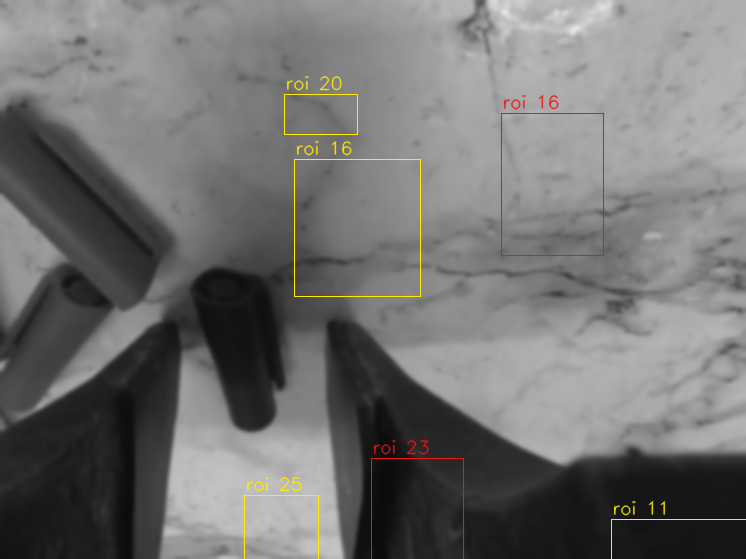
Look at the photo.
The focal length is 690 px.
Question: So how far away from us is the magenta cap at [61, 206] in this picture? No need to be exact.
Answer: Roughly 12cm from the viewpoint.

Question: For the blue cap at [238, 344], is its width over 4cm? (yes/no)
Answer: no

